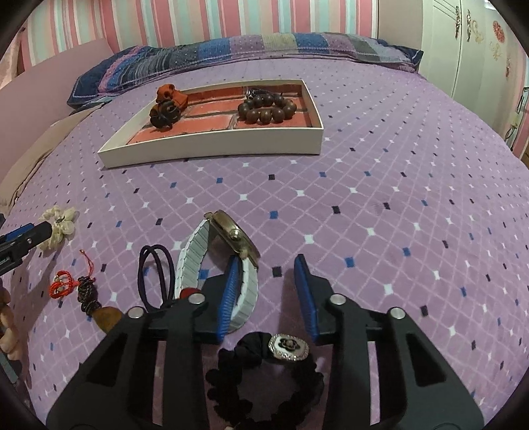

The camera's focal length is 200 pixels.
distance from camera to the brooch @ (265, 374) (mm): 89
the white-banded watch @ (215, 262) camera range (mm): 143
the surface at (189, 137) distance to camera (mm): 215
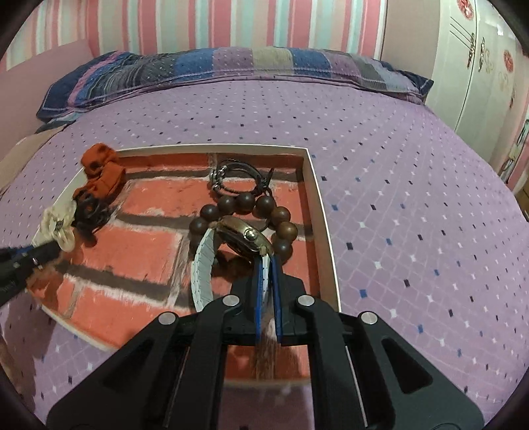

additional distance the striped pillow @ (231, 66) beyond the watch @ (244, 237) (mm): 521
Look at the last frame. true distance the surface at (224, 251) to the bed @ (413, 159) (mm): 382
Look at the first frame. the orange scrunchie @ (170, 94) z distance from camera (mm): 332
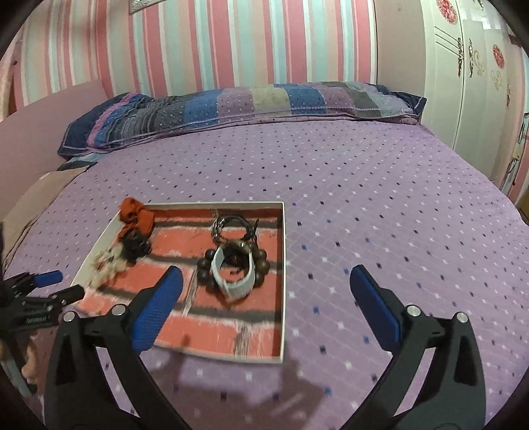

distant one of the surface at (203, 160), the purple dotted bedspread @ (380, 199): surface at (203, 160)
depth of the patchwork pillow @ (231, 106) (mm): 811
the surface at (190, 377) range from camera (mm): 152
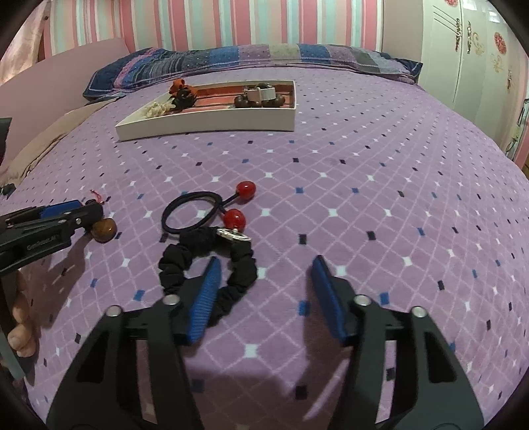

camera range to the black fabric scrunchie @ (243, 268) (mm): 109
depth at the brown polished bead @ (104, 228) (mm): 141
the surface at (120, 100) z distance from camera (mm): 704
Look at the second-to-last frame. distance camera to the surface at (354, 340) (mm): 177
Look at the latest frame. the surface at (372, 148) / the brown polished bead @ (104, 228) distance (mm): 318
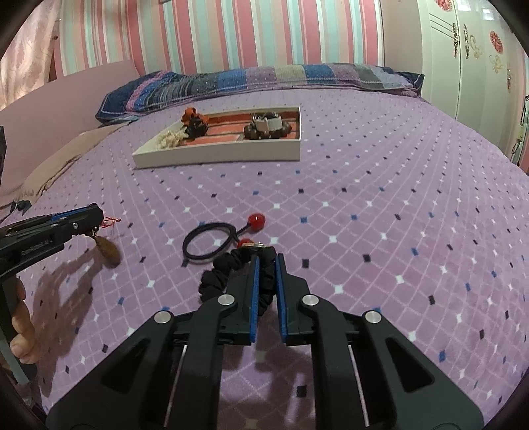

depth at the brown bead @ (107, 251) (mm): 176
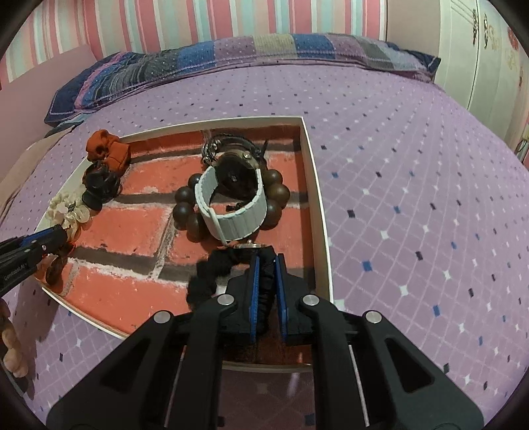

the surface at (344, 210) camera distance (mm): 167
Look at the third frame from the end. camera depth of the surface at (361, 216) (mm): 151
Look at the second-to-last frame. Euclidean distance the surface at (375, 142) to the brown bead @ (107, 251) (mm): 467
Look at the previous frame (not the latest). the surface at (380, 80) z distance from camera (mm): 901
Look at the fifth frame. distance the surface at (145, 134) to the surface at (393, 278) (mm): 750
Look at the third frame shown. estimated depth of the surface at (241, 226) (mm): 336
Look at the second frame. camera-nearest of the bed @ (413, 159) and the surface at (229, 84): bed @ (413, 159)
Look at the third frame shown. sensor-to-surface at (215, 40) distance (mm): 1037
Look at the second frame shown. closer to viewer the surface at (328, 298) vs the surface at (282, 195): surface at (328, 298)
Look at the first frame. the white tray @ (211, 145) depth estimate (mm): 223
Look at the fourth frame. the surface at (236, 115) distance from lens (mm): 261
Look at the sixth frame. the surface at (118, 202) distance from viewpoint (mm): 191
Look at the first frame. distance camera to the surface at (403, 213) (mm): 158
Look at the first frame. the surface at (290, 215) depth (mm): 167
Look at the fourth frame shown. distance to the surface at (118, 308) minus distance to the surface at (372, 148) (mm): -174
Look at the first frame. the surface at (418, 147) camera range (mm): 236
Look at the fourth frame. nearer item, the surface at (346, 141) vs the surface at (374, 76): surface at (346, 141)
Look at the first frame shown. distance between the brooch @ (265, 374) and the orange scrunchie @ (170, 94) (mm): 448
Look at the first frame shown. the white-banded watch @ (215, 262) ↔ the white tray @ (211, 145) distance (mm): 140
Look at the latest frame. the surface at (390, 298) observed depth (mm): 113
